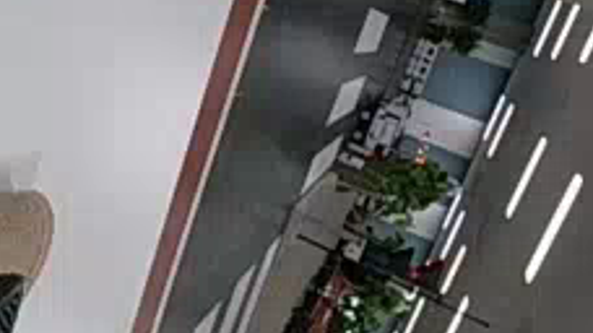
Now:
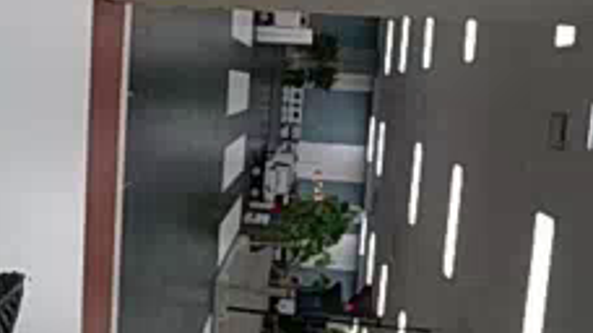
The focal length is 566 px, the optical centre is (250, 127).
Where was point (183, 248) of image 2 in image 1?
[272, 168]
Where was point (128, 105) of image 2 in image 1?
[261, 17]
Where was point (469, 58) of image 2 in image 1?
out of view
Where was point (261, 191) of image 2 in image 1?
[364, 136]
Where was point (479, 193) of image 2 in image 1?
[592, 212]
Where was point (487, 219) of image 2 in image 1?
[592, 240]
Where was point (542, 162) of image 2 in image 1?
out of view
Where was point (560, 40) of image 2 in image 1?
out of view
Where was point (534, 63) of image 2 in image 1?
out of view
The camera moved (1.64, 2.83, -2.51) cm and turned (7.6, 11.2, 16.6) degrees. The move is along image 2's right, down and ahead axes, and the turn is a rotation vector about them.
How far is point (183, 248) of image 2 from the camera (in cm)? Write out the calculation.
In image 1: (272, 168)
Lens distortion: small
Corrected for the turn = (272, 168) rotated by (-7.6, -11.2, -16.6) degrees = (184, 253)
Disparity in y = 253 − 248 = 5 px, too small to triangulate
Estimated depth ≈ 494.2 cm
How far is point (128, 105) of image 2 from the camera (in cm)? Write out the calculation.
In image 1: (261, 17)
Lens distortion: small
Corrected for the turn = (261, 17) rotated by (-7.6, -11.2, -16.6) degrees = (130, 109)
Disparity in y = 109 − 105 = 4 px, too small to triangulate
Estimated depth ≈ 330.6 cm
